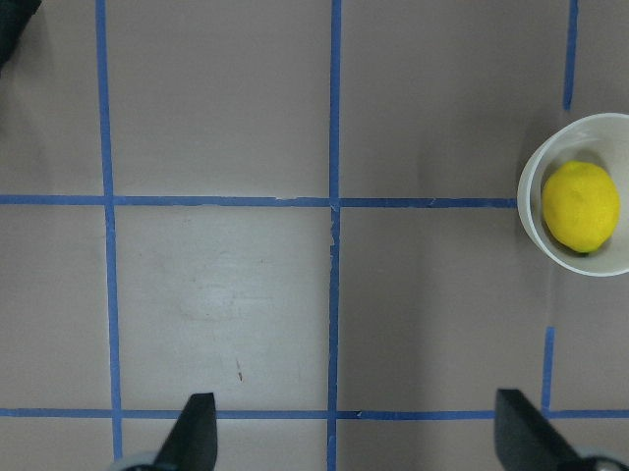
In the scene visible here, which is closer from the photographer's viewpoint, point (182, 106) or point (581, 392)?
point (182, 106)

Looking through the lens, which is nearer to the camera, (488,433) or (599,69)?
(599,69)

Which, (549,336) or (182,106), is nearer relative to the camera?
(182,106)

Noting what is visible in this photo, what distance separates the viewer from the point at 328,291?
508 mm

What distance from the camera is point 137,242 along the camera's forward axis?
498 millimetres

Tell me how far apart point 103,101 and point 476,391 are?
0.52 m

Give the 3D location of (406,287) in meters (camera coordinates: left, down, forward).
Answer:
(-0.092, 0.059, 0.507)

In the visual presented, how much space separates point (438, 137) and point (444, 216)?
83 mm

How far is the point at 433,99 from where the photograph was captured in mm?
474

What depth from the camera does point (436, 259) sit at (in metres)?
0.50

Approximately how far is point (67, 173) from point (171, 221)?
120mm

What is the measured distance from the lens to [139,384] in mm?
524

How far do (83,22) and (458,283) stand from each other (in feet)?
1.56

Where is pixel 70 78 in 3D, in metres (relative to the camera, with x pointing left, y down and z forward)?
(0.259, -0.160, 0.471)

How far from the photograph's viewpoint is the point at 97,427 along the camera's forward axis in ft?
1.75

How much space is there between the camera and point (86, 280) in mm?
505

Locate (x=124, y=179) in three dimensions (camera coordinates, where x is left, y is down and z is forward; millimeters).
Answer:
(210, -59, 487)

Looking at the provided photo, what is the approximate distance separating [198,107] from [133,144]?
7.9 cm

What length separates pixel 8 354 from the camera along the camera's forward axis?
519 mm

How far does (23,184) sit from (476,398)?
0.55 metres

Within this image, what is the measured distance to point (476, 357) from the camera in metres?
0.52
